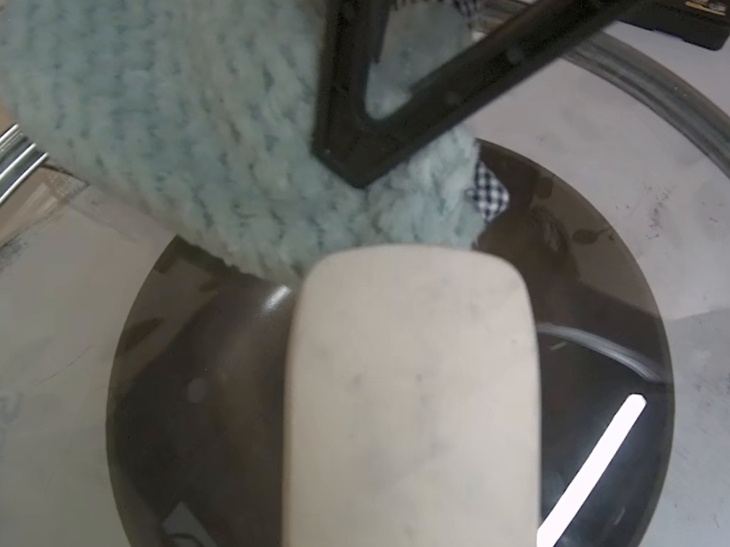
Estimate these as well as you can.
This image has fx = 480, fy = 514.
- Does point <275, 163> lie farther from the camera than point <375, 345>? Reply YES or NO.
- YES
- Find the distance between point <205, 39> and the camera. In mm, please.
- Approximately 129mm
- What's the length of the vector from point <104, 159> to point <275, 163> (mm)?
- Approximately 43mm
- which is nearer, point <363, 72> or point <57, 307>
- Point <363, 72>
